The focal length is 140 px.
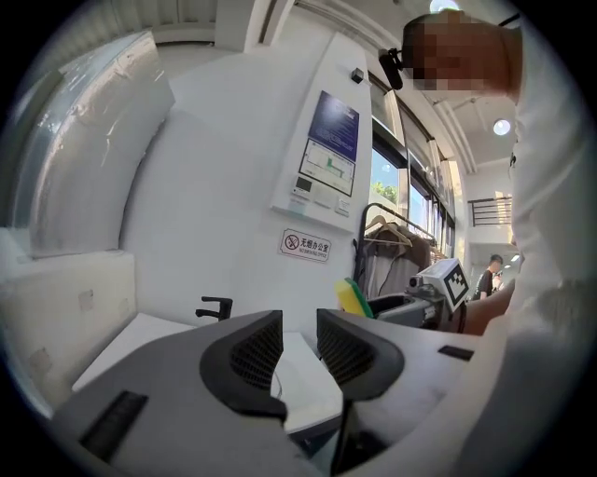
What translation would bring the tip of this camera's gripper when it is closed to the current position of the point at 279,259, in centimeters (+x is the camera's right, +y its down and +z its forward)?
(-9.1, 3.8, 50.2)

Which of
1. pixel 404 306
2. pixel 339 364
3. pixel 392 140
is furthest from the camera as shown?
pixel 392 140

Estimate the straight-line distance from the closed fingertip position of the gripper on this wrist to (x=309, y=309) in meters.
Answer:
0.619

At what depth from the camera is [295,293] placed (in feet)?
2.064

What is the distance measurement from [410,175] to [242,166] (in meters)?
2.075

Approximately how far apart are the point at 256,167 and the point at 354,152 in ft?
1.891

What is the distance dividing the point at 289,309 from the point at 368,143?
44.11 inches

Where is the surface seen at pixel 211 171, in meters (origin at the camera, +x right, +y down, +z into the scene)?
(-0.362, -0.280, 0.500)

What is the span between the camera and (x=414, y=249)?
653mm

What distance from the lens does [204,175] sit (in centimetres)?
49.0

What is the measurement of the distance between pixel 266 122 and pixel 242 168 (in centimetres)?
28.9

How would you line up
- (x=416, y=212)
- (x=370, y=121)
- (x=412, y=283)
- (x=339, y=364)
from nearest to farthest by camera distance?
1. (x=339, y=364)
2. (x=412, y=283)
3. (x=370, y=121)
4. (x=416, y=212)

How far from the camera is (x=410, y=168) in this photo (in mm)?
1447

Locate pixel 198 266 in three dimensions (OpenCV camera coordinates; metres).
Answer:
(-0.398, 0.112, 0.486)

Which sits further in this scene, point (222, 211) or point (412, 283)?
point (222, 211)

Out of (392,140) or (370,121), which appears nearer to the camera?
(370,121)

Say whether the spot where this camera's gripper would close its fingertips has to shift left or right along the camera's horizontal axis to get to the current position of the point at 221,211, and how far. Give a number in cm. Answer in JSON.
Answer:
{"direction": "left", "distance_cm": 31.8}

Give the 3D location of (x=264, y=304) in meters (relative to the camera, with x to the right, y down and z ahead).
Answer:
(-0.149, 0.288, 0.577)

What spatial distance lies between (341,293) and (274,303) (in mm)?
482

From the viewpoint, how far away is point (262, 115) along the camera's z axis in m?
0.566

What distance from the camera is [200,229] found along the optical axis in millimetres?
491

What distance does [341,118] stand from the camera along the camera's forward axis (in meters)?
0.700

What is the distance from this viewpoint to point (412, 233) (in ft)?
2.243

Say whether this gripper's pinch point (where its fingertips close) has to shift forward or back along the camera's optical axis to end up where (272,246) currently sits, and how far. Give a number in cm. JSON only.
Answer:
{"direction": "forward", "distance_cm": 49.4}

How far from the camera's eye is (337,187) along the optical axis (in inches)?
26.22

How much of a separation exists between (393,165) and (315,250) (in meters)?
1.710

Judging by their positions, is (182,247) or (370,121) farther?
(370,121)
